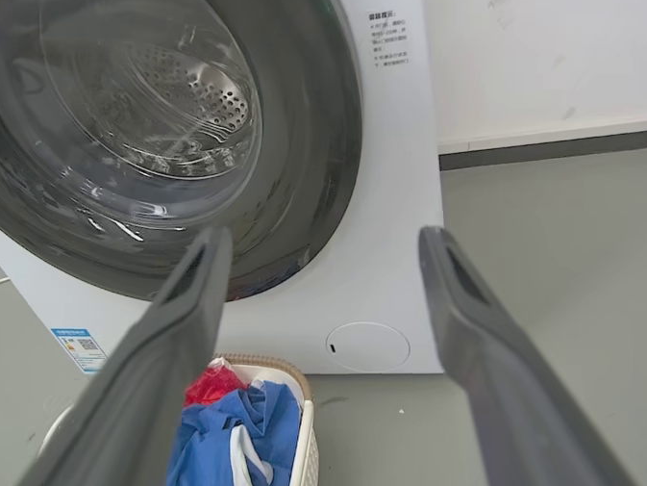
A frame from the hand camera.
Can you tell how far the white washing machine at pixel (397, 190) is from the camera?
About 49.2 centimetres.
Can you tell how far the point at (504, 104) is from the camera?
About 100.9 centimetres.
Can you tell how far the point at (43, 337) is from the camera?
About 96.3 centimetres.
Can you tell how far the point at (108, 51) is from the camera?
About 47.4 centimetres.
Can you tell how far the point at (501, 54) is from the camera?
About 94.5 centimetres.
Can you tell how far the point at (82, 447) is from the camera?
About 6.3 centimetres.
